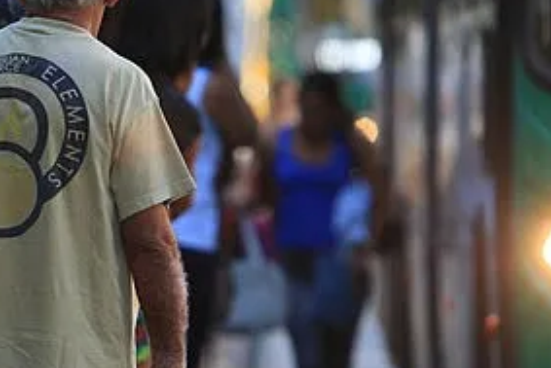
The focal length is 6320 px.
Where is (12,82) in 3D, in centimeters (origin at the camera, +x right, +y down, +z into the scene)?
(-48, -18, 1150)

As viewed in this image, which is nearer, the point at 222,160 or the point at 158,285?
the point at 158,285

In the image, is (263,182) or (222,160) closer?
(222,160)

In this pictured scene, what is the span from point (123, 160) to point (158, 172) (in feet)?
0.32

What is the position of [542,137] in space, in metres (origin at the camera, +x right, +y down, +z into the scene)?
(0.76, -0.13, 18.03)

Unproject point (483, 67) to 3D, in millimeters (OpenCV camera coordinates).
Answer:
(648, -363, 19636)

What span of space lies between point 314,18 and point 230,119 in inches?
2154

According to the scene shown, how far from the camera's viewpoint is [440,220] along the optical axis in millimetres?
22512

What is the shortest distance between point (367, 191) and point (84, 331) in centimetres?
1448

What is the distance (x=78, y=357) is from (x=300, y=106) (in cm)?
1453

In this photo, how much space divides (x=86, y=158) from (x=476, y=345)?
8785 millimetres

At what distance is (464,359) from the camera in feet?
68.5

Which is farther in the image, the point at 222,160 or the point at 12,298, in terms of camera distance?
the point at 222,160

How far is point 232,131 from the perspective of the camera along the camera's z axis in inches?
773

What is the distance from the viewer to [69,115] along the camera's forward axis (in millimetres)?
11449

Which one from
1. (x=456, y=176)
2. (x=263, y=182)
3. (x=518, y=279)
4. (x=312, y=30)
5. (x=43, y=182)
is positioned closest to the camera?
(x=43, y=182)

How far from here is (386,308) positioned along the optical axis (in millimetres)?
29450

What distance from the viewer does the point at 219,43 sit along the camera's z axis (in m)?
19.4

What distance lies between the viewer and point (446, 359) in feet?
72.6

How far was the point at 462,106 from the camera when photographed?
830 inches

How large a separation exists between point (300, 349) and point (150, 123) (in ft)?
46.9

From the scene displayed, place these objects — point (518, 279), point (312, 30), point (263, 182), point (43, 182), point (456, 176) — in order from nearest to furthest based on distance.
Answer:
point (43, 182) → point (518, 279) → point (456, 176) → point (263, 182) → point (312, 30)

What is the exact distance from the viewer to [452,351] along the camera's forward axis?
21.7m
